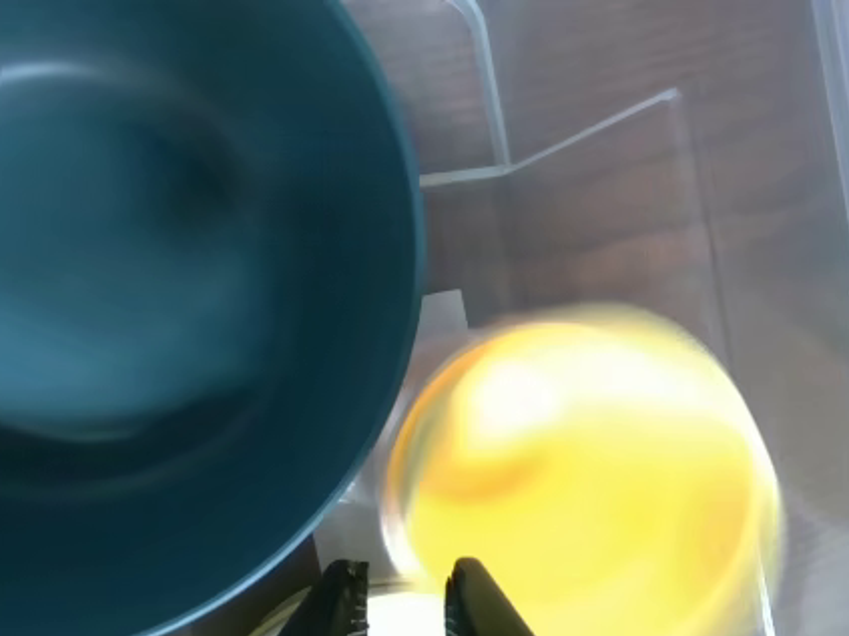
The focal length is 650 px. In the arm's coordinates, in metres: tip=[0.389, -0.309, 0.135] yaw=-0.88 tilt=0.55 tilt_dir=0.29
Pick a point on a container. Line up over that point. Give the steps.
Container: pixel (643, 131)
Spot straight below the gripper: (338, 527)
Gap right in the image ≈ 0.134 m
Gap up in the image ≈ 0.134 m
Image right, in the arm's axes = (cos(yaw), sin(yaw)) = (cos(-0.88), sin(-0.88)) = (0.637, -0.771)
Image up, in the arm's axes = (-sin(yaw), cos(yaw)) = (0.771, 0.637)
Move = gap right · image right + gap up · image up = 0.134 · (0.637, -0.771) + 0.134 · (0.771, 0.637) = (0.189, -0.018) m
New position = tip + move = (0.389, -0.309) + (0.189, -0.018) = (0.578, -0.327) m
Length of the move = √(0.189² + (-0.018)²) = 0.190 m
Already lined up (within 0.02 m)? 0.190 ≥ 0.02, so no
